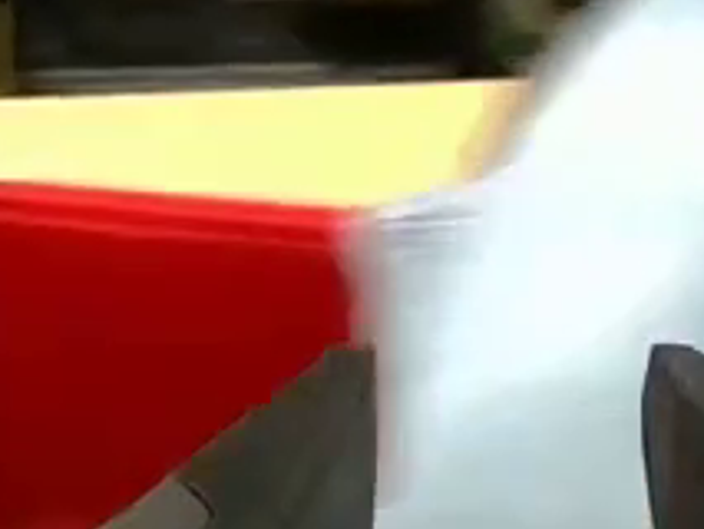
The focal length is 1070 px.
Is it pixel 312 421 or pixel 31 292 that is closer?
pixel 312 421

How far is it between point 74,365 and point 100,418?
0.032 m

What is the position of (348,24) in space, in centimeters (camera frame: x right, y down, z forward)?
(-0.6, -50.4, 223.1)

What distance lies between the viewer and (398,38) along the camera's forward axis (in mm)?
2211

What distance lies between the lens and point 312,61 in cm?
230.3

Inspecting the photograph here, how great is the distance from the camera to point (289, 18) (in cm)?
227.5

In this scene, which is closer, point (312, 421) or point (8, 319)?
point (312, 421)

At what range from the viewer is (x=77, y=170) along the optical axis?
1.058m

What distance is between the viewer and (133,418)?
0.553 meters

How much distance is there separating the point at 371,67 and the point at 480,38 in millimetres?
242

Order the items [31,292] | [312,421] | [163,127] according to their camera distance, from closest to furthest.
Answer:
[312,421]
[31,292]
[163,127]

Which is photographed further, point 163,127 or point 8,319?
point 163,127

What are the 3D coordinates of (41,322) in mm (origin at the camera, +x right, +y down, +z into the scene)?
(-155, 28, 540)

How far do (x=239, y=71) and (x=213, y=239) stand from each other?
75.95 inches

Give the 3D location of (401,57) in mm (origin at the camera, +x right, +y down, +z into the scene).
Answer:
(105, -436, 2236)

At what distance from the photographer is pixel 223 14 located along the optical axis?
2.335 m

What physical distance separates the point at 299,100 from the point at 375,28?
114.9 centimetres

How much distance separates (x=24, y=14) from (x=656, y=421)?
8.249 feet

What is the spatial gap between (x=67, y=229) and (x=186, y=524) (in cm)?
45.7

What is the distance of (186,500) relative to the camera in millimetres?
73

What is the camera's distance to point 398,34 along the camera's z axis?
220.5 centimetres

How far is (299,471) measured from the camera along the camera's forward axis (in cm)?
7.7

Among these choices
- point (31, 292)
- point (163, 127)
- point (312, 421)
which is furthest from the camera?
point (163, 127)
